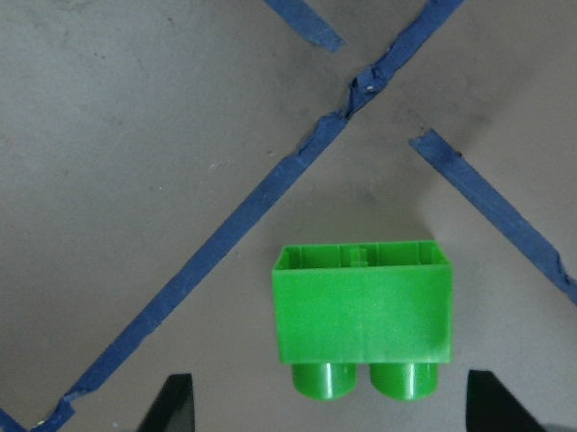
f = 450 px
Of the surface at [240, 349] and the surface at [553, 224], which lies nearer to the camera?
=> surface at [553, 224]
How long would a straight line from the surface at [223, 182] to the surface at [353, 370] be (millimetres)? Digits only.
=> 92
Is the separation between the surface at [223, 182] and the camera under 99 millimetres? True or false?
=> false
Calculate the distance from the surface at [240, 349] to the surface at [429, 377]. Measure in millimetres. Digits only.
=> 83
